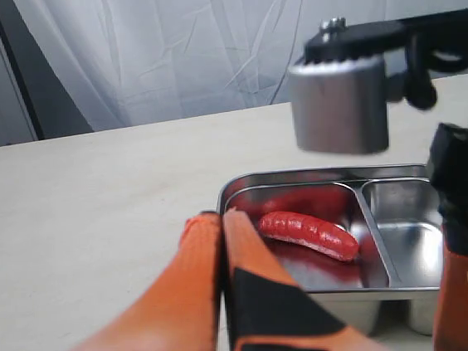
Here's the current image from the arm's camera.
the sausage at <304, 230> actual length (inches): 3.7
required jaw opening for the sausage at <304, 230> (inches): 1.1
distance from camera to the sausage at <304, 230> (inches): 15.2
